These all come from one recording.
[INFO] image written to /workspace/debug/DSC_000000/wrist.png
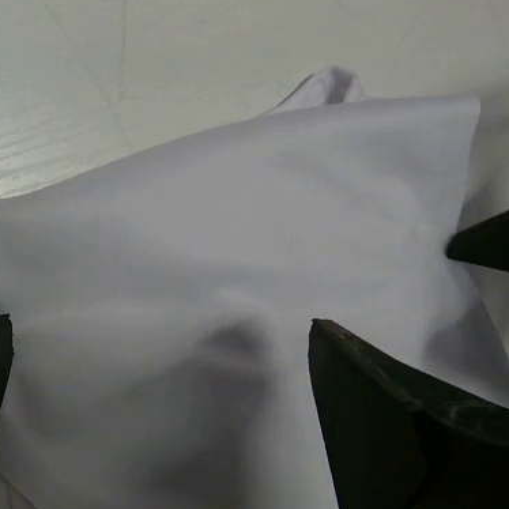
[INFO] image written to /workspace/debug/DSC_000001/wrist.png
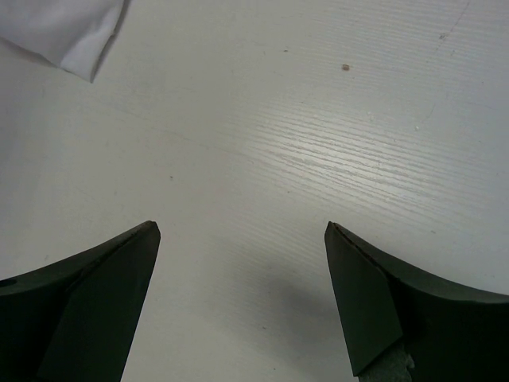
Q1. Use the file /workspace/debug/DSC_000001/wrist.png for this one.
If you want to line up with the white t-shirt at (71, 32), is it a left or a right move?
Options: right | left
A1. left

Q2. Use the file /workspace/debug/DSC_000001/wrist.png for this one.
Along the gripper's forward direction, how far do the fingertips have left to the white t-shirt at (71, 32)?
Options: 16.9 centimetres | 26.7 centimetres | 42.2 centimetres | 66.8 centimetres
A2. 26.7 centimetres

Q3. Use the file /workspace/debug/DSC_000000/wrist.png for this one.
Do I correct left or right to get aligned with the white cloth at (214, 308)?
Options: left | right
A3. right

